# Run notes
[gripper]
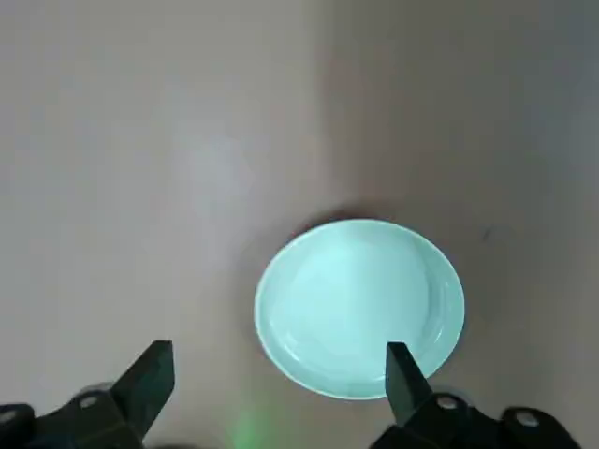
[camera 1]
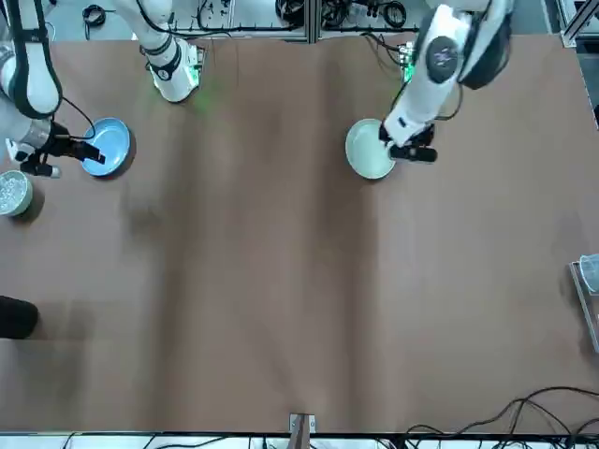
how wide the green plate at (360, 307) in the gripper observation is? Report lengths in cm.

About 19.1 cm.

